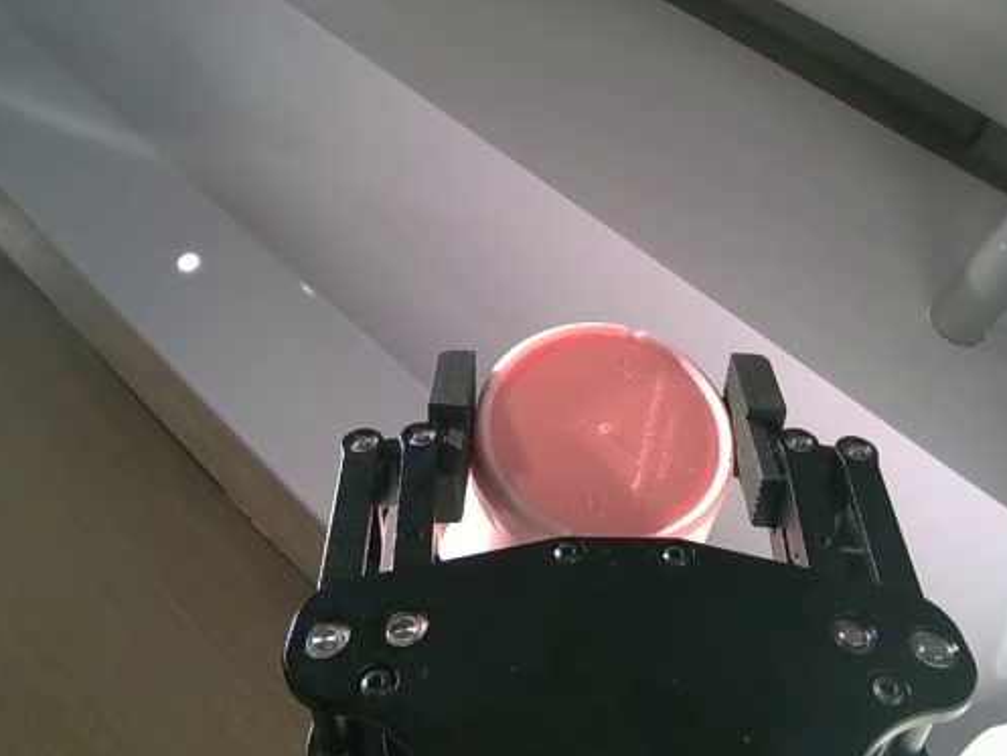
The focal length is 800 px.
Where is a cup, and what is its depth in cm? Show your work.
Location: (604, 444)
Edge pixels: (470, 443), (727, 426)
Size in the image = sqrt((727 - 470)^2 + (443 - 426)^2) = 258 px
Actual size ≈ 5.2 cm
Depth = focal length * actual size / size in the image = 800 * 5.2 / 258 = 16.1 cm
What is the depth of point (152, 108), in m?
1.26
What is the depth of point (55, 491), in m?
1.05
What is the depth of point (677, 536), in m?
0.14
